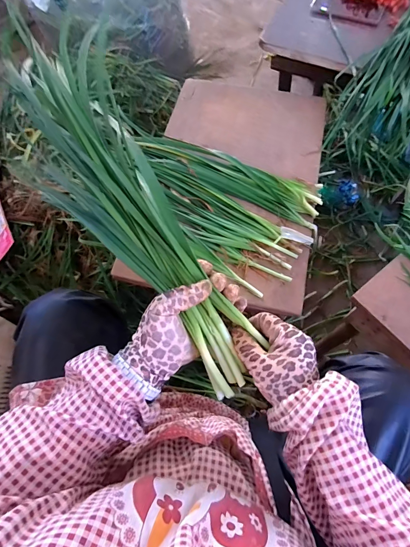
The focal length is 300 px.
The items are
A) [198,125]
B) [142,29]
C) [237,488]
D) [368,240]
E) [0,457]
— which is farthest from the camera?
[142,29]

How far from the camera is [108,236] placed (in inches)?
14.30

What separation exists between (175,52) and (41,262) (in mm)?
971

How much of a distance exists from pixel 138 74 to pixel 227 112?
1.597 ft

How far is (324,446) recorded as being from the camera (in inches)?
10.08

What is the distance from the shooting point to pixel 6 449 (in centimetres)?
26.6

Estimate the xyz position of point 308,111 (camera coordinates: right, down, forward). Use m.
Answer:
(0.238, -0.367, 0.700)

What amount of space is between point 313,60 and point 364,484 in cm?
84.0

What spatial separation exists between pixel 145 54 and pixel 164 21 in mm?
128

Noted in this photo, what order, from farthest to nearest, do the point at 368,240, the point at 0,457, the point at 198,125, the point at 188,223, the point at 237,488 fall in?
the point at 368,240
the point at 198,125
the point at 188,223
the point at 237,488
the point at 0,457

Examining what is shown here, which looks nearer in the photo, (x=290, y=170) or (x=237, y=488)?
(x=237, y=488)

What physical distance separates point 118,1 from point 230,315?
1185 mm

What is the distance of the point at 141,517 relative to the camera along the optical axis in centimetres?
22.6

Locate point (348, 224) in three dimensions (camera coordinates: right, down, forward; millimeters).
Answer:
(477, -159, 975)

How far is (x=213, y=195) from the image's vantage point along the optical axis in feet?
1.947

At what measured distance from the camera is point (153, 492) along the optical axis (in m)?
0.253

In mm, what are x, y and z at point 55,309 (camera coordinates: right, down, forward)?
(-207, 53, 429)

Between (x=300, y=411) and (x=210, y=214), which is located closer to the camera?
(x=300, y=411)

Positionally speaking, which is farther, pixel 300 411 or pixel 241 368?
pixel 241 368

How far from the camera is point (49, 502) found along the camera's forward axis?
235 millimetres

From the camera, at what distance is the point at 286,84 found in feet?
2.784

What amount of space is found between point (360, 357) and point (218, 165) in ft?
1.422

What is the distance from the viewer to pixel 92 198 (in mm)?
367
